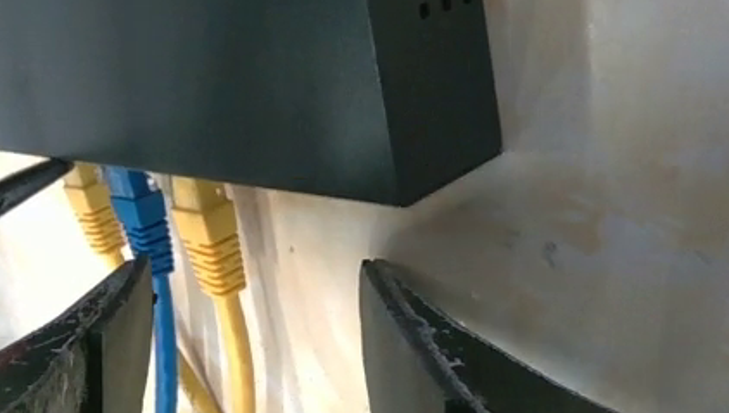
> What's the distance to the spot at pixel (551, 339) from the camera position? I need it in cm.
~12.9 centimeters
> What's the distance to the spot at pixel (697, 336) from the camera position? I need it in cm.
~11.1 centimeters
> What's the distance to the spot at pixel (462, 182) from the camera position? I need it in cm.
~12.9 centimeters
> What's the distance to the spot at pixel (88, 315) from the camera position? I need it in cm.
~10.6 centimeters
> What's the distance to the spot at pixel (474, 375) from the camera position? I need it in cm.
~9.2 centimeters
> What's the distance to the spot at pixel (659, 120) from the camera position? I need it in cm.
~10.3 centimeters
